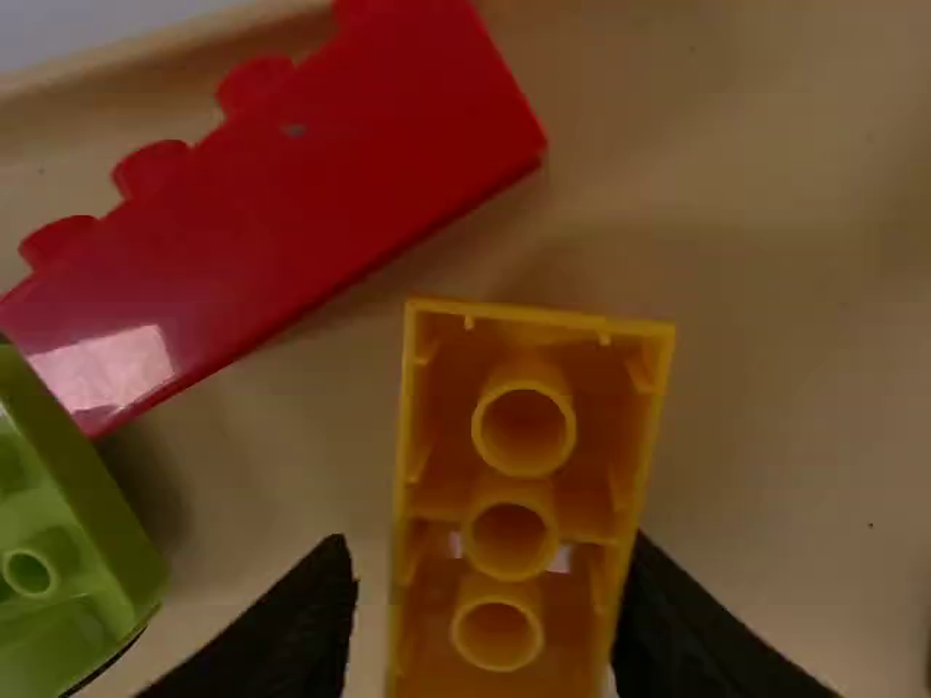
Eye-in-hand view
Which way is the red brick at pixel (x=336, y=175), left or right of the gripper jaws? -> The red brick at pixel (x=336, y=175)? left.
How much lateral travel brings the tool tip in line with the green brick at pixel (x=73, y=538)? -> Should be 6.4 centimetres left.
